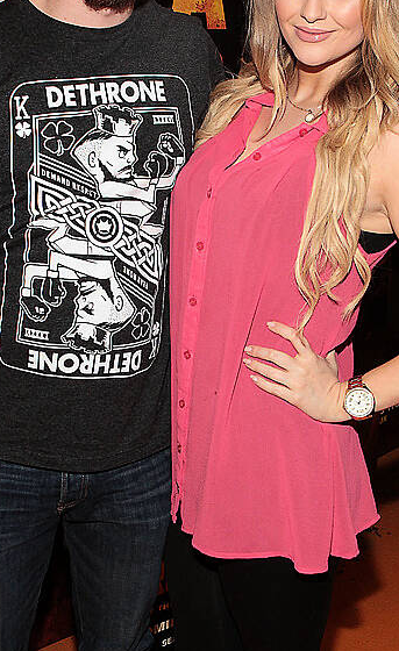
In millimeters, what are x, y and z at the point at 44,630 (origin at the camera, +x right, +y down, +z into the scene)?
(-415, 820, 2895)

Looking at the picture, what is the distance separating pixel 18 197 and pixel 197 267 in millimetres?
312

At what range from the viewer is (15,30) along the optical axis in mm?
1784

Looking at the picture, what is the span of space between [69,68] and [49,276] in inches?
13.3

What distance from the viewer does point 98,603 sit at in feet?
6.39

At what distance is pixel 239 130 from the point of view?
5.96 feet

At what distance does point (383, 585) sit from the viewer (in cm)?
335

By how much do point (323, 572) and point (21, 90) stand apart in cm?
92

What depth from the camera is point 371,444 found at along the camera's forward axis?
13.8 ft

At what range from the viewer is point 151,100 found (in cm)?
183

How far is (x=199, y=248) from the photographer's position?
1742mm

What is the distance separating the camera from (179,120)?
6.12ft

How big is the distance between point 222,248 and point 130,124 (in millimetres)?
269

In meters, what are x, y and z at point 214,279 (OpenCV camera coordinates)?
(0.02, -0.07, 1.74)

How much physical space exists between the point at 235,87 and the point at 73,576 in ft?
3.05

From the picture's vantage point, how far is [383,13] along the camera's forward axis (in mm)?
1659

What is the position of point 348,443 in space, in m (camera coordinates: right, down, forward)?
(0.25, 0.20, 1.83)

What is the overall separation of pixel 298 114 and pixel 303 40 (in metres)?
0.13
